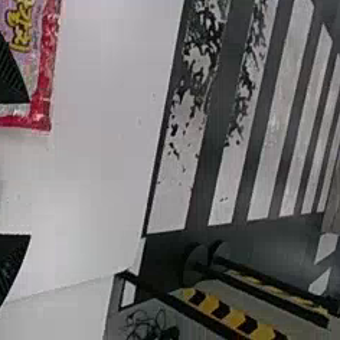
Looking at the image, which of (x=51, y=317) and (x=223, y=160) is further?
(x=223, y=160)

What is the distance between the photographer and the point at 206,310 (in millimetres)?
2187

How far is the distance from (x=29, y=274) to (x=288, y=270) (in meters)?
4.753

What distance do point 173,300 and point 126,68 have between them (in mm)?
1266

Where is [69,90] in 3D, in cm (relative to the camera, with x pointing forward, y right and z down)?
(40.6, -13.4, -10.7)

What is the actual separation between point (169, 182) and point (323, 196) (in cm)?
426.7

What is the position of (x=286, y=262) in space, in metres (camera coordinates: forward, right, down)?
(4.384, 1.536, 1.245)

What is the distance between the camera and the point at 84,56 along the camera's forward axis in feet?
1.361

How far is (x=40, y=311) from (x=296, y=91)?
3422 mm

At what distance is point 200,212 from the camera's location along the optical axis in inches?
90.60

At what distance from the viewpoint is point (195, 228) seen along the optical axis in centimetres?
228.4

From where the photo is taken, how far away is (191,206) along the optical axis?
2177 mm

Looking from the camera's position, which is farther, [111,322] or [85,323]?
[111,322]

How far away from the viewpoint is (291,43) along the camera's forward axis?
10.025ft

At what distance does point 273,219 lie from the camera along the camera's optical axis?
141.62 inches

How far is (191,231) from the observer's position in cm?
224.1

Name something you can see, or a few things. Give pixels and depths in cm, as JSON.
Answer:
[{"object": "pink bag", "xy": [43, 66], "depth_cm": 33.2}]

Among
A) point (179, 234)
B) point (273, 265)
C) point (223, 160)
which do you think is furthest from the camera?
point (273, 265)
